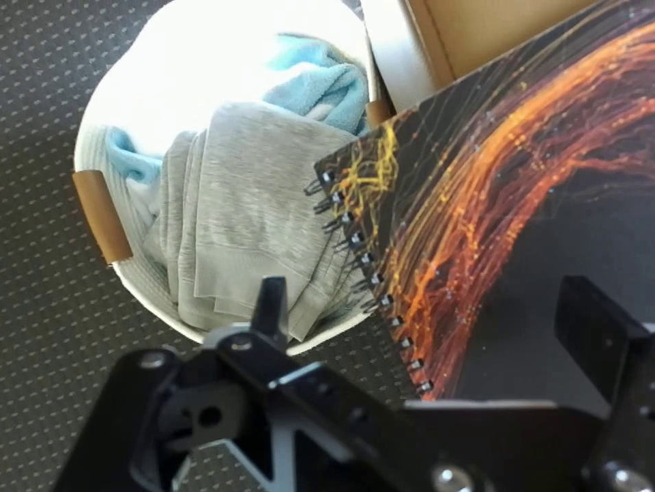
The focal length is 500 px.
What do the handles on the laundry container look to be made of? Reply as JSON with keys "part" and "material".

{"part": "handles", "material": "brown leather or faux leather"}

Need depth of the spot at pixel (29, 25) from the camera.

96.7 cm

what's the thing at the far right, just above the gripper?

It's a spiral-bound book or notebook with a dark cover.

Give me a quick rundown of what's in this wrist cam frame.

A white basket with brown handles sits on a dark speckled carpet, holding folded grey fabric and some light blue and white cloth. A black spiral-bound book with orange streaks on its cover is at the right, partly over the basket, with an open box behind it. Black gripper parts fill the bottom of the view.

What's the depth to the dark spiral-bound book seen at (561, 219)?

16.7 cm

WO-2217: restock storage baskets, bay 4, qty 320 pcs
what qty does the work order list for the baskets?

The work order lists 320 pcs.

